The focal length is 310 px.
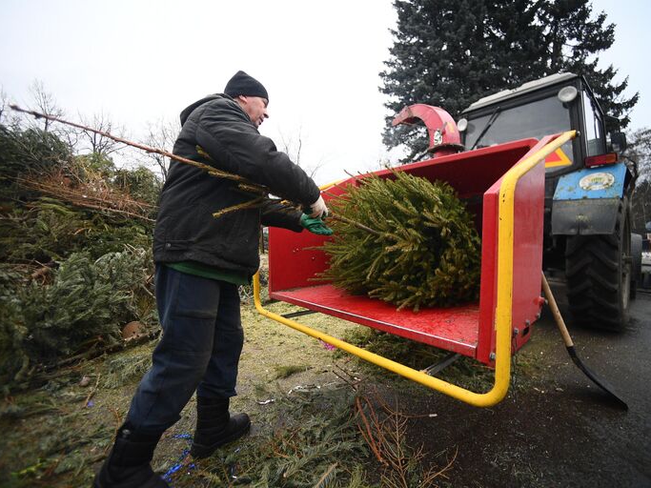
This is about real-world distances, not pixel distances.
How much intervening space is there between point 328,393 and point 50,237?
2.04m

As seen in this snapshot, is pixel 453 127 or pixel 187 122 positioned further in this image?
pixel 453 127

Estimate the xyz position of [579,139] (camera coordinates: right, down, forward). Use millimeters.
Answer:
(2686, -1105, 3364)

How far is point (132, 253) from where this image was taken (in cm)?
377

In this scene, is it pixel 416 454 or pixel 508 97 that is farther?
pixel 508 97

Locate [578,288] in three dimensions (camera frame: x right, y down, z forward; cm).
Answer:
(229, 40, 289)

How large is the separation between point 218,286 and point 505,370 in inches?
49.1

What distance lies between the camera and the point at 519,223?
1.31 meters

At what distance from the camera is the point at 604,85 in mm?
13738

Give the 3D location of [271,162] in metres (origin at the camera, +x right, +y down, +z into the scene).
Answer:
(-0.24, -0.36, 1.36)

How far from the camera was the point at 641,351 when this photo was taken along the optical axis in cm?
291

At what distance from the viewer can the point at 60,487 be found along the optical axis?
1.15 metres

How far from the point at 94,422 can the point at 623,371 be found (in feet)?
12.7

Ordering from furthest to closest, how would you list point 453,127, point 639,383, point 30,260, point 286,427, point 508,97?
1. point 508,97
2. point 453,127
3. point 639,383
4. point 286,427
5. point 30,260

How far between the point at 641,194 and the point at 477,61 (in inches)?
850

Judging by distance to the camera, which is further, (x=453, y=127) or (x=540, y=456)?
(x=453, y=127)

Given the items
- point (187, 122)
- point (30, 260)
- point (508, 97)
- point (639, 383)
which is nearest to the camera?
point (30, 260)

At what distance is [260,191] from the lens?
148 cm

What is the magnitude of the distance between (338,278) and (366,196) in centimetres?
64

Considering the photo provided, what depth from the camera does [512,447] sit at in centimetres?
168

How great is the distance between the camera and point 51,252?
188 cm

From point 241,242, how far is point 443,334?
1.05 m

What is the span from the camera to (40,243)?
1459 mm
